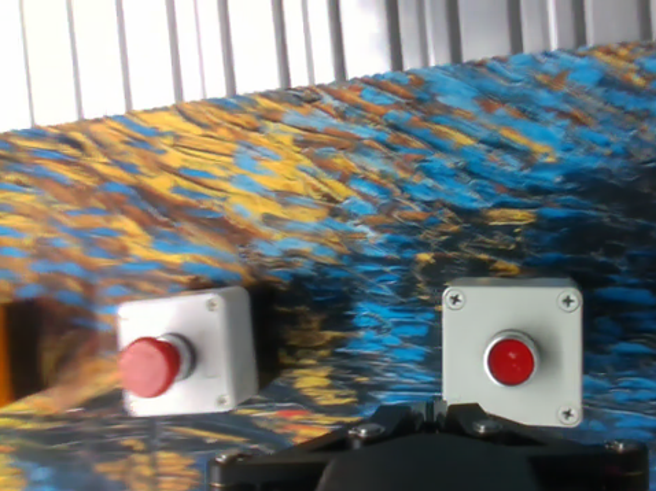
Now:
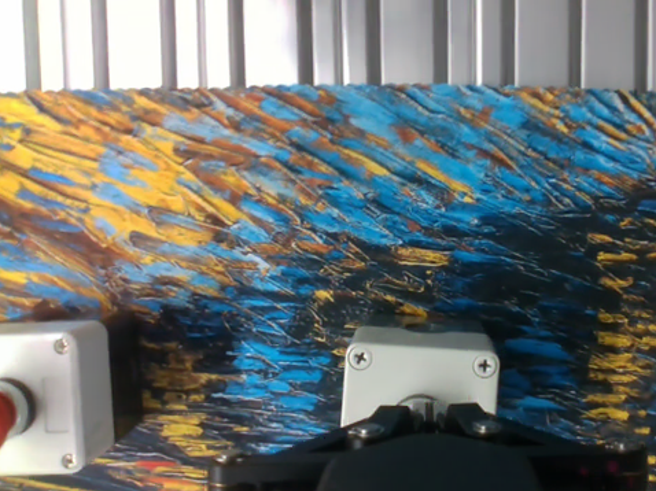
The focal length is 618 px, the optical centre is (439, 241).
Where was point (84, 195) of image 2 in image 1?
[223, 186]
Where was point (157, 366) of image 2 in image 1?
[290, 327]
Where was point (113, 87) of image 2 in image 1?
[239, 92]
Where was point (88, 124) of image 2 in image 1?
[223, 126]
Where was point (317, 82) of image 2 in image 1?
[407, 68]
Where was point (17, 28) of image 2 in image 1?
[161, 52]
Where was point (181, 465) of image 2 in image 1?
[313, 413]
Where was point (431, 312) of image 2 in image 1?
[522, 266]
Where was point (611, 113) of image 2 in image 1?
out of view
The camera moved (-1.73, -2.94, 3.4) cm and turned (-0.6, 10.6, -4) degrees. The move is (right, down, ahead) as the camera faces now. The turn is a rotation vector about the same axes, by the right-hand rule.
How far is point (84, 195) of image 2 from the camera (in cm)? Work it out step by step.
In image 1: (223, 186)
Lens distortion: small
Corrected for the turn = (223, 186) rotated by (0.6, -10.6, 4) degrees = (89, 154)
Shift in y = 154 - 195 = -41 px
Pixels from centre = 154 - 241 = -87 px
Depth = (focal length * move down - pixels from centre * move ahead) / shift = (618 * (-2.94) - (-87) * 3.4) / (-41) = (-1816.92 - (-295.8)) / (-41) = -1521.12 / (-41) = 37.1 cm
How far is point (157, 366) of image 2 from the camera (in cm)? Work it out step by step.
In image 1: (290, 327)
Lens distortion: small
Corrected for the turn = (290, 327) rotated by (0.6, -10.6, 4) degrees = (156, 310)
Shift in y = 310 - 366 = -56 px
Pixels from centre = 310 - 241 = 69 px
Depth = (focal length * move down - pixels from centre * move ahead) / shift = (618 * (-2.94) - 69 * 3.4) / (-56) = (-1816.92 - 234.6) / (-56) = -2051.52 / (-56) = 36.6 cm
